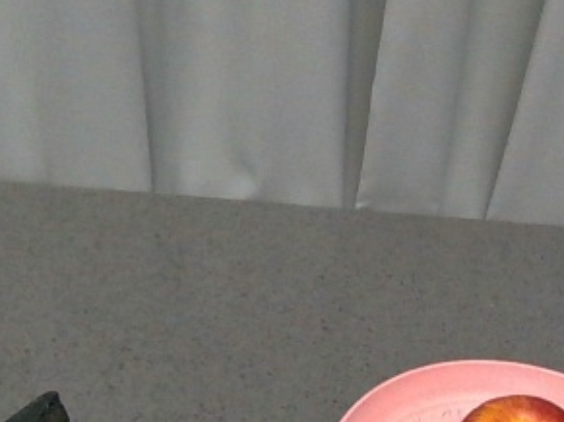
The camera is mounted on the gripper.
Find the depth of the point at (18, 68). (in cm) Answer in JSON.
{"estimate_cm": 73}
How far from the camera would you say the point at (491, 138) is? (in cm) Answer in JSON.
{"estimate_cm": 72}
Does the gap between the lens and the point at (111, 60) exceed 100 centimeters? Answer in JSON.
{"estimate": false}
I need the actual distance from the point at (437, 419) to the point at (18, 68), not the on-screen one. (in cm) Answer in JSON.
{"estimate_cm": 49}
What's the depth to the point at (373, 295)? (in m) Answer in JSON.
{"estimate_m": 0.62}
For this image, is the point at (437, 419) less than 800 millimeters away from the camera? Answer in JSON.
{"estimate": true}
